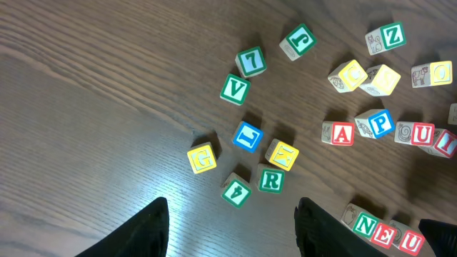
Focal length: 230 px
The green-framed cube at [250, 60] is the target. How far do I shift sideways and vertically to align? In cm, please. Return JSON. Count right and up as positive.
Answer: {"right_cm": 2.5, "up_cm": 2.2}
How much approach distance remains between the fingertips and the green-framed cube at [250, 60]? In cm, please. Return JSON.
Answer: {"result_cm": 22.2}
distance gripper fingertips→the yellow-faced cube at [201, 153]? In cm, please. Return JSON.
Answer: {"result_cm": 19.7}
